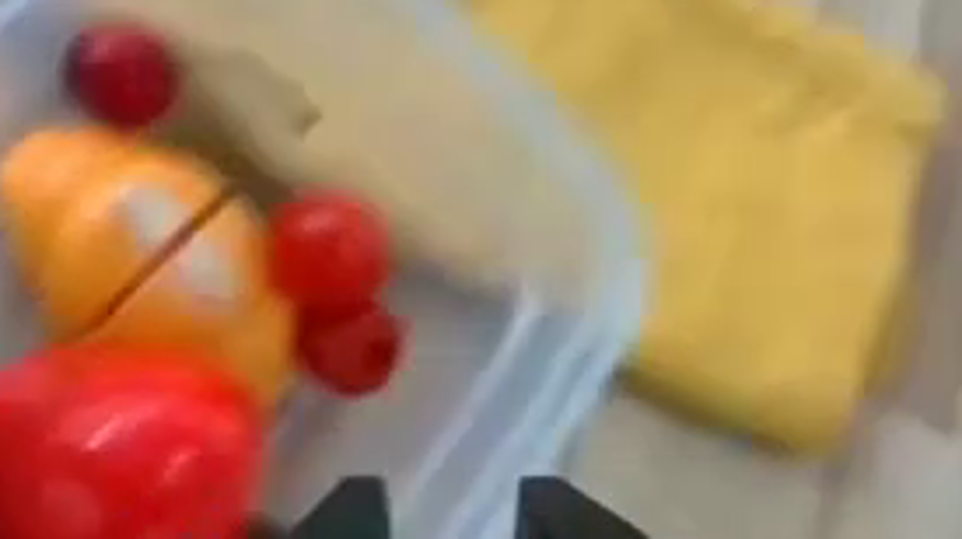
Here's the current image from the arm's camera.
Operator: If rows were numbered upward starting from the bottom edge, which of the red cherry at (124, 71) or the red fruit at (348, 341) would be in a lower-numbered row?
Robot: the red fruit
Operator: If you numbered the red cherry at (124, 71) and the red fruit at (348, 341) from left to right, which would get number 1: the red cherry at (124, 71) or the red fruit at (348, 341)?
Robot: the red cherry
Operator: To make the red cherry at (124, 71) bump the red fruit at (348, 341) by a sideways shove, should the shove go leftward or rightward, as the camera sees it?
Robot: rightward
